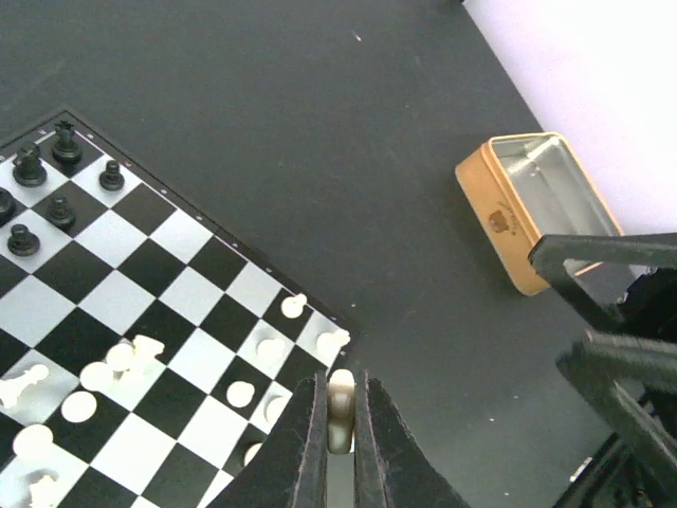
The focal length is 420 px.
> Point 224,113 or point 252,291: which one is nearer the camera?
Point 252,291 sits closer.
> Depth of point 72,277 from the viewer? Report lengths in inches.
Approximately 9.9 inches.
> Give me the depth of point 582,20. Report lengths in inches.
That's 25.6 inches.
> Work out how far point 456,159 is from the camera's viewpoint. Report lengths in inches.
20.8 inches from the camera.
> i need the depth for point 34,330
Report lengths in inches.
Depth: 9.2 inches.
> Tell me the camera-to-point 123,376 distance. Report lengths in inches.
About 9.6 inches.
